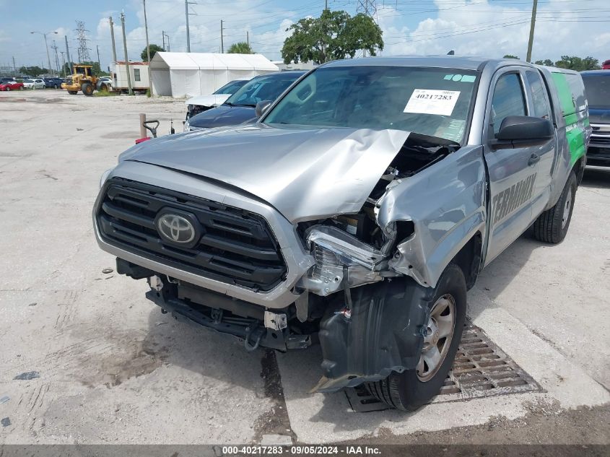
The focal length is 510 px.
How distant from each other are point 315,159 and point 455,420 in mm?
1658

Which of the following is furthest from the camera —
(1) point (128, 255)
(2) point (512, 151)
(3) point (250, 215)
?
(2) point (512, 151)

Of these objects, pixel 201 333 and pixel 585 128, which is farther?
pixel 585 128

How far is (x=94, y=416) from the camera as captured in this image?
9.39 ft

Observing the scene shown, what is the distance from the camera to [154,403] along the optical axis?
2.97 m

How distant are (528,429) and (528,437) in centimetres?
6

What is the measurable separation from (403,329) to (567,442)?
3.87ft

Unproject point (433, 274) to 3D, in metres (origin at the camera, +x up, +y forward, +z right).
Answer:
(-0.22, 2.46, 0.62)

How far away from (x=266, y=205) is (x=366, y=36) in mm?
43725

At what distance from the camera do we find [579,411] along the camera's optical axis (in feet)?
9.78

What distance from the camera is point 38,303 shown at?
4168mm

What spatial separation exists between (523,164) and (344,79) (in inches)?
60.7

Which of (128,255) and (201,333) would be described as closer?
(128,255)

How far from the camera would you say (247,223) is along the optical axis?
7.84 ft

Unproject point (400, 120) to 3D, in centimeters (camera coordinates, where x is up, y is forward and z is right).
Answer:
(76, 355, 66)

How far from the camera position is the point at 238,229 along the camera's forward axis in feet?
7.98

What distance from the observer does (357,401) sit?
3.03m

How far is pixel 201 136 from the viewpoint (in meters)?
3.17

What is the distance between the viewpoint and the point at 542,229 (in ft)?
18.7

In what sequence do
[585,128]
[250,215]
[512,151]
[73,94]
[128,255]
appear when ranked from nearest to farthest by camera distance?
[250,215]
[128,255]
[512,151]
[585,128]
[73,94]

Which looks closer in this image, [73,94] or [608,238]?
[608,238]

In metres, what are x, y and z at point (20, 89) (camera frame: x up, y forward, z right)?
(16.34, 60.06, -33.54)

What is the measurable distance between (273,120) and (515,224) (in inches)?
82.3
